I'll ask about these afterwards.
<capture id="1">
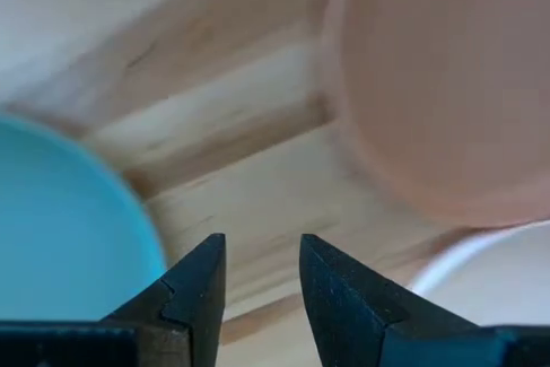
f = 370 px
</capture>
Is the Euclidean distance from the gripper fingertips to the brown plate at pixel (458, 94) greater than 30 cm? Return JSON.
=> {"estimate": false}
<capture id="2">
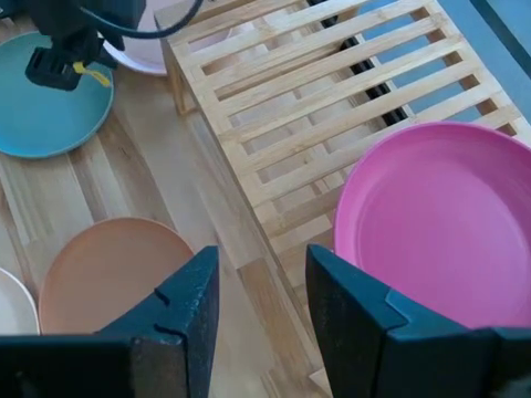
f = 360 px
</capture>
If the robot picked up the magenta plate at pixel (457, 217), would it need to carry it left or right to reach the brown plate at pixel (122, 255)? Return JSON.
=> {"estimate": "left"}
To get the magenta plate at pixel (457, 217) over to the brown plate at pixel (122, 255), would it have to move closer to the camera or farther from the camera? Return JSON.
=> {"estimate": "farther"}
